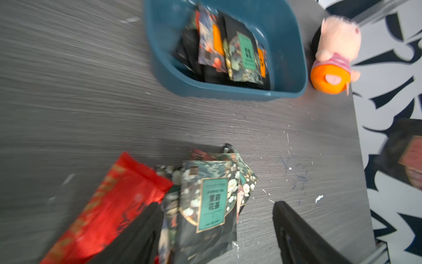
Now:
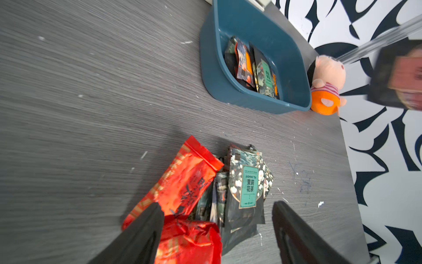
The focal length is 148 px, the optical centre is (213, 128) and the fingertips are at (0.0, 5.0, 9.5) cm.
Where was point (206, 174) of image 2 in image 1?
[151, 196]
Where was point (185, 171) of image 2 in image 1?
[119, 197]
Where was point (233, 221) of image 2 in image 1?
[190, 248]
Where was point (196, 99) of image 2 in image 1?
[145, 96]
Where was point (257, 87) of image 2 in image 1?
[231, 72]
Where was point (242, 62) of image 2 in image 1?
[206, 40]
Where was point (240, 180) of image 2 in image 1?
[198, 199]
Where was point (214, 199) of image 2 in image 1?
[164, 225]
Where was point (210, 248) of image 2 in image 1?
out of view
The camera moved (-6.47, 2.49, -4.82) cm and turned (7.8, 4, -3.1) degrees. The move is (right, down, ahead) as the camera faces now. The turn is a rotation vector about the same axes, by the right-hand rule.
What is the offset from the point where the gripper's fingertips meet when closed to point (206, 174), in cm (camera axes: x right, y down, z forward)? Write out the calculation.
Same point in image 1: (151, 196)
Lens distortion: small
Corrected for the turn = (151, 196) rotated by (-7.8, -4, 3.1) degrees = (128, 221)
Disparity in x = 128 - 206 = -78 px
Pixels from centre = 128 - 213 = -85 px
Depth = (focal length * move right - pixels from centre * move ahead) / disparity = (148 * (-6.47) - (-85) * (-4.82)) / (-78) = (-957.56 - 409.7) / (-78) = -1367.26 / (-78) = 17.5 cm
Right of the camera ≈ -0.8 cm
Down from the camera ≈ 5.1 cm
From the fingertips = (right, down, depth) - fingertips = (-0.8, 5.1, 17.5) - (0.0, 5.0, 9.5) = (-0.8, 0.1, 8.0) cm
Between the fingers? no
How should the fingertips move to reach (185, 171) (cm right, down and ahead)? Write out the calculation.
Same point in image 1: (119, 197)
Lens distortion: small
Corrected for the turn = (119, 197) rotated by (-7.8, -4, 3.1) degrees = (91, 222)
Disparity in x = 91 - 185 = -94 px
Pixels from centre = 91 - 213 = -122 px
Depth = (focal length * move right - pixels from centre * move ahead) / disparity = (148 * (-6.47) - (-122) * (-4.82)) / (-94) = (-957.56 - 588.04) / (-94) = -1545.6 / (-94) = 16.4 cm
Right of the camera ≈ -3.1 cm
Down from the camera ≈ 4.6 cm
From the fingertips = (right, down, depth) - fingertips = (-3.1, 4.6, 16.4) - (0.0, 5.0, 9.5) = (-3.1, -0.4, 6.9) cm
Between the fingers? no
